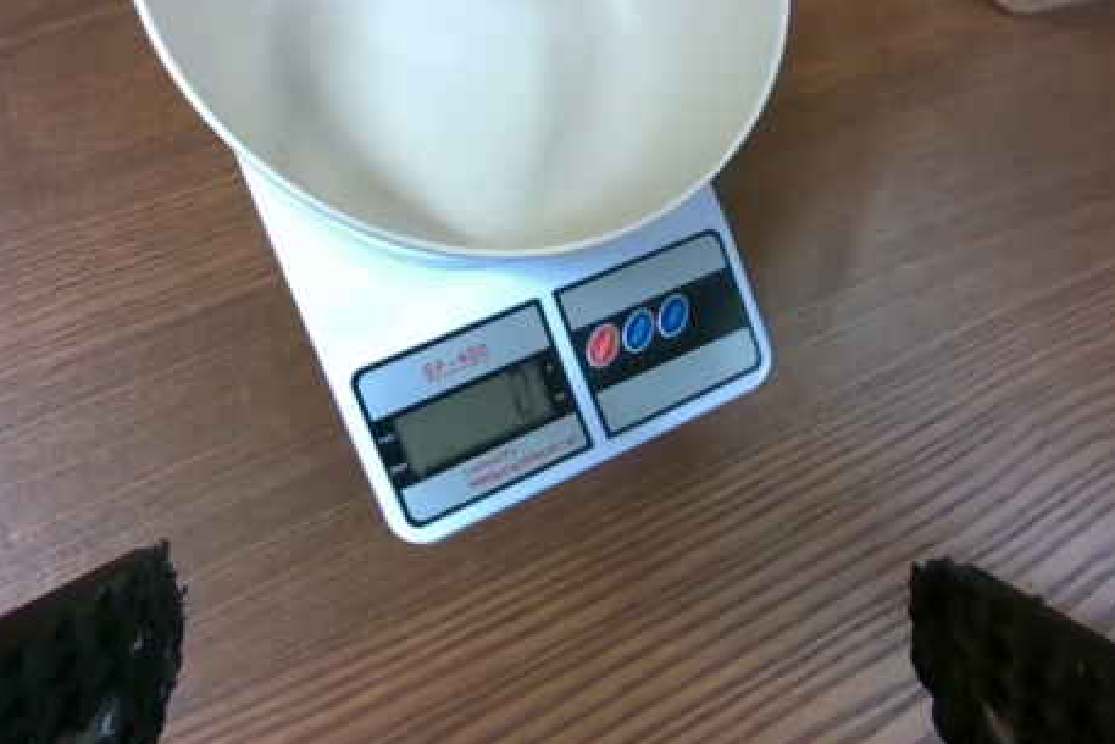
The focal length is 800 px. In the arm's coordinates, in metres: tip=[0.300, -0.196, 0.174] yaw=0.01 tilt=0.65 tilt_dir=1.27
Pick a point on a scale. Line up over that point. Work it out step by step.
Scale: at (513, 406)
Going straight down, the gripper lands at: (442, 502)
Offset right in the image ≈ 0.022 m
Offset up in the image ≈ 0.032 m
Image right, in the arm's axes = (cos(yaw), sin(yaw)) = (cos(0.01), sin(0.01)) = (1.000, 0.010)
Image up, in the arm's axes = (-sin(yaw), cos(yaw)) = (-0.010, 1.000)
Move = offset right × image right + offset up × image up = 0.022 × (1.000, 0.010) + 0.032 × (-0.010, 1.000) = (0.022, 0.032) m
Goal = tip + move = (0.300, -0.196) + (0.022, 0.032) = (0.322, -0.164) m
Length of the move = √(0.022² + 0.032²) = 0.039 m
Lined up to begin with (within 0.02 m)? 0.039 ≥ 0.02, so no
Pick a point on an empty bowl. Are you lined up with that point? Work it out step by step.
Empty bowl: at (455, 47)
Going straight down, the gripper lands at: (442, 502)
Offset right in the image ≈ -0.003 m
Offset up in the image ≈ 0.146 m
Image right, in the arm's axes = (cos(yaw), sin(yaw)) = (cos(0.01), sin(0.01)) = (1.000, 0.010)
Image up, in the arm's axes = (-sin(yaw), cos(yaw)) = (-0.010, 1.000)
Move = offset right × image right + offset up × image up = -0.003 × (1.000, 0.010) + 0.146 × (-0.010, 1.000) = (-0.004, 0.146) m
Goal = tip + move = (0.300, -0.196) + (-0.004, 0.146) = (0.296, -0.050) m
Length of the move = √((-0.004)² + 0.146²) = 0.146 m
Lined up (within 0.02 m)? 0.146 ≥ 0.02, so no
